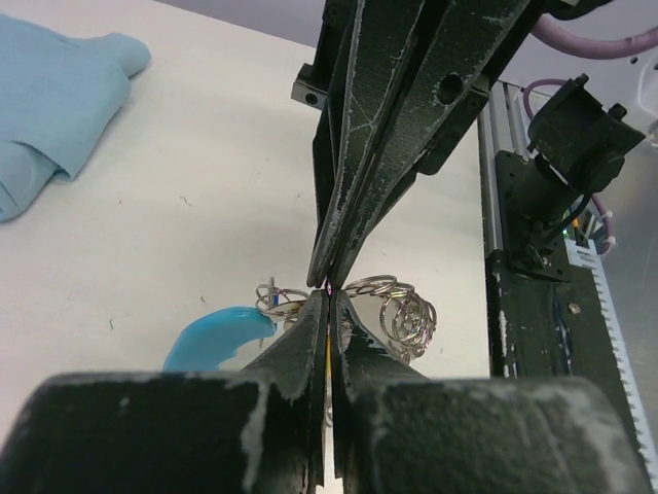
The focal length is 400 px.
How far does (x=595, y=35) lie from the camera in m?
0.60

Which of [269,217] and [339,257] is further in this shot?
[269,217]

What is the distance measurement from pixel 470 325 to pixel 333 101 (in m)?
0.27

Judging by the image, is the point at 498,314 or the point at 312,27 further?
the point at 312,27

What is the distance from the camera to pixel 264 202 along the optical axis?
40.6 cm

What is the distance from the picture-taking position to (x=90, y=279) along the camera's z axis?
31.9 cm

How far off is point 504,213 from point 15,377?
0.46 metres

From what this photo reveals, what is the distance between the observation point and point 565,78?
65.6 cm

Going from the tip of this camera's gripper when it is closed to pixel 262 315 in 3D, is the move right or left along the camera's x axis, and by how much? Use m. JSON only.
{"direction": "left", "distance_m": 0.030}

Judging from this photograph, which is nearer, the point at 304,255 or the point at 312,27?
the point at 304,255

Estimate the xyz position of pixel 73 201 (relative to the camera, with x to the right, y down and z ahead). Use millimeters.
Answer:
(-238, -41, 361)

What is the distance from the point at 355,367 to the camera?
0.260 feet

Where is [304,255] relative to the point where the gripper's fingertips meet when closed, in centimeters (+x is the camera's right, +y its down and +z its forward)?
(-2.6, -1.0, 22.7)

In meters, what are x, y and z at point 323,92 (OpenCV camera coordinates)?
(-0.005, -0.069, 0.180)

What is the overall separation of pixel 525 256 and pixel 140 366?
37.1 cm

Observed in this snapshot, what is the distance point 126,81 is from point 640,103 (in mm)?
493

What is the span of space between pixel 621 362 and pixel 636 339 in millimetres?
42

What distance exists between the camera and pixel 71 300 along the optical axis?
0.31 m

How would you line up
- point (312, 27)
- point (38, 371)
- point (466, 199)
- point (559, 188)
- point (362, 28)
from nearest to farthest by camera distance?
1. point (362, 28)
2. point (38, 371)
3. point (559, 188)
4. point (466, 199)
5. point (312, 27)

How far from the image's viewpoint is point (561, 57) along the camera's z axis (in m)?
0.63

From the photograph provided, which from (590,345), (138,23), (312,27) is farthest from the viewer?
(312,27)

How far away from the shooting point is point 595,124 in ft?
1.15

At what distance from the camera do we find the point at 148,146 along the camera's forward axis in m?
0.42

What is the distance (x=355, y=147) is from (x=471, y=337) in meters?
0.28

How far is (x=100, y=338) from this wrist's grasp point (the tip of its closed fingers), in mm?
229

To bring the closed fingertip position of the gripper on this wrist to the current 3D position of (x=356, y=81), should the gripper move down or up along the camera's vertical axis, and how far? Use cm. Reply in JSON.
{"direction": "up", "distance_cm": 7.0}

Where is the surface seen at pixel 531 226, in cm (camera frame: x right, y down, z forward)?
(21.7, -2.1, 44.3)
